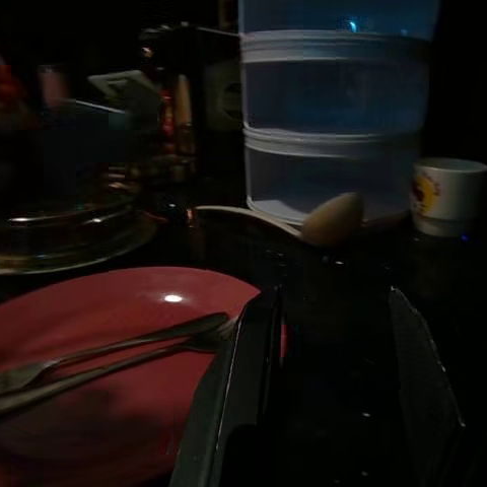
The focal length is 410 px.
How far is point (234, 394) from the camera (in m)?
0.07
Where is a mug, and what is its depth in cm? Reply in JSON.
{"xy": [445, 194], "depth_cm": 47.4}
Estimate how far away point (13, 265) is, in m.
0.40
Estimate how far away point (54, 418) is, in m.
0.23
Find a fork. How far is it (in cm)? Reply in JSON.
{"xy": [13, 378], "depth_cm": 25.3}
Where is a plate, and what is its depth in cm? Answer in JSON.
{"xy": [112, 356], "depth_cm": 28.1}
